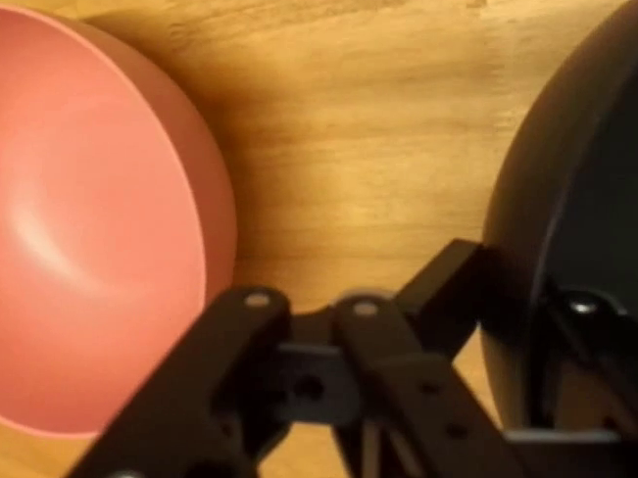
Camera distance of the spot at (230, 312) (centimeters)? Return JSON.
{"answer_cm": 12.6}

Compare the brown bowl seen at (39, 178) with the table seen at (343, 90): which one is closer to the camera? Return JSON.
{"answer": "table"}

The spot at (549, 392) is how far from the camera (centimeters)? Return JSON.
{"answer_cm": 13.7}

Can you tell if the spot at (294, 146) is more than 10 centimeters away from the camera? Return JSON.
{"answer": true}

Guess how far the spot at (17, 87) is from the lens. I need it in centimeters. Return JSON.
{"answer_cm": 31.6}

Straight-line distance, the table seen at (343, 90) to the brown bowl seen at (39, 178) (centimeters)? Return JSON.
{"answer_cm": 15.8}

